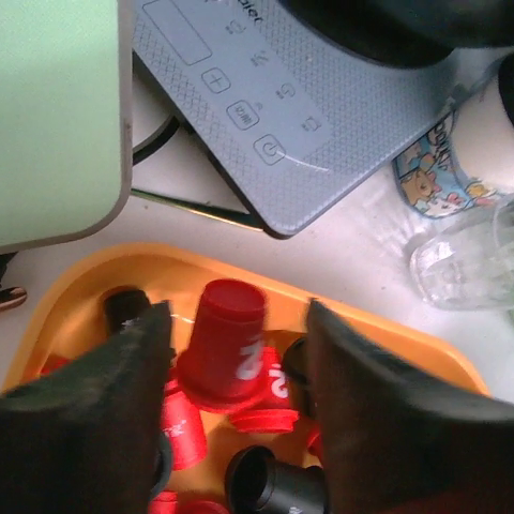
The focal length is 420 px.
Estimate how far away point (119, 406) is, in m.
0.07
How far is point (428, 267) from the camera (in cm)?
30.2
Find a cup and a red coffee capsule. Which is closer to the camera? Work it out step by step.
Cup: pixel (492, 261), depth ≈ 24.9 cm
Red coffee capsule: pixel (272, 417), depth ≈ 20.7 cm
Compare the depths: 20.7 < 24.9
Answer: red coffee capsule
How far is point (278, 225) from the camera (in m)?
0.23
